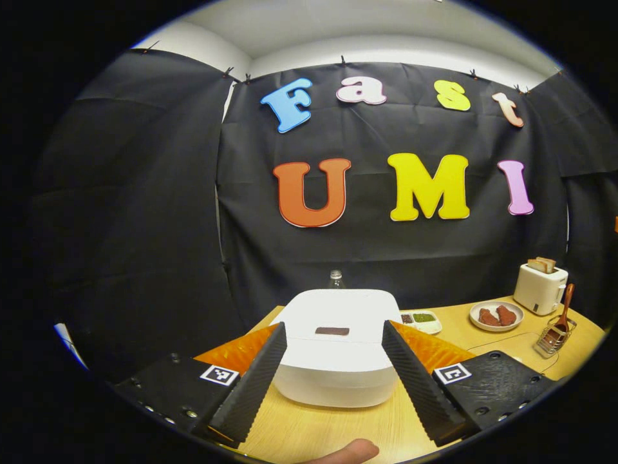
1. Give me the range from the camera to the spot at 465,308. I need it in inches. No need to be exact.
It's about 20 in away.
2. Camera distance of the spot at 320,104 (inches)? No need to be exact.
I'd say 30 in.
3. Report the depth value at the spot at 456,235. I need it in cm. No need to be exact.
Approximately 65 cm.
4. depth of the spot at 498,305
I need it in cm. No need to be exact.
It's about 43 cm away.
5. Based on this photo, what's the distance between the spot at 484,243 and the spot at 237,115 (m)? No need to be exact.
They're about 1.32 m apart.
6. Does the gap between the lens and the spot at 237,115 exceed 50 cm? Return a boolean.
true
